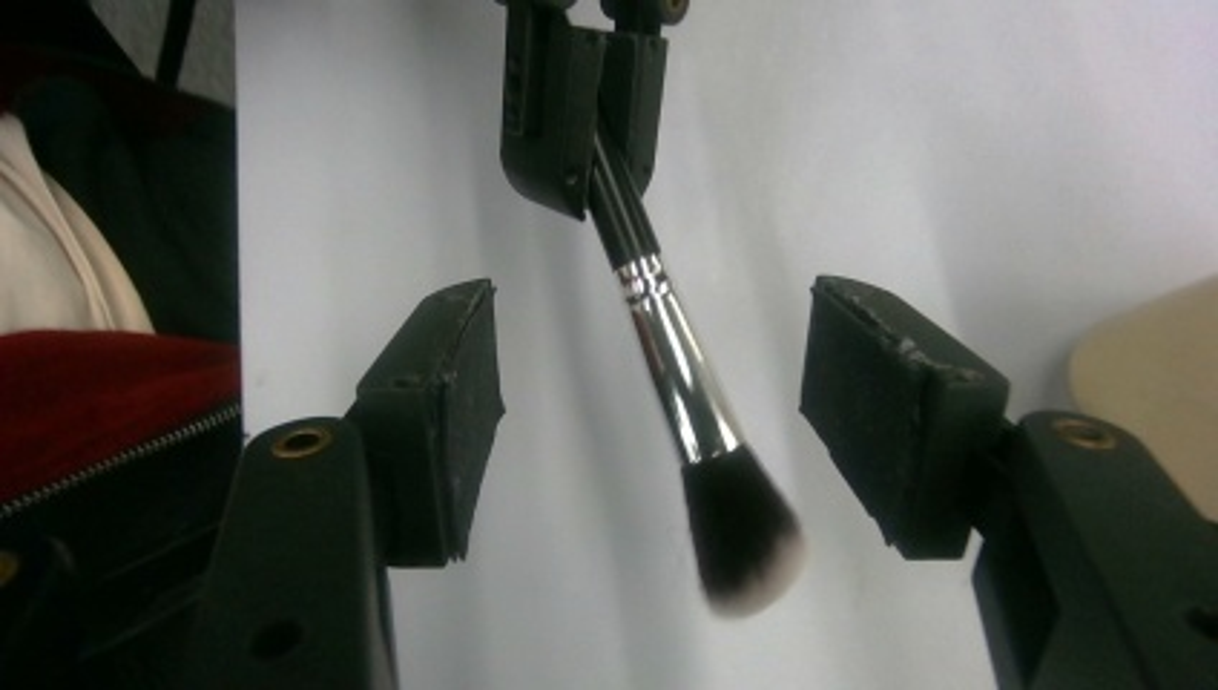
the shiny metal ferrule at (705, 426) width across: 1.1 centimetres
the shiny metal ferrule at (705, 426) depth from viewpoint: 13.3 centimetres
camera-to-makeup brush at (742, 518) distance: 12.8 centimetres
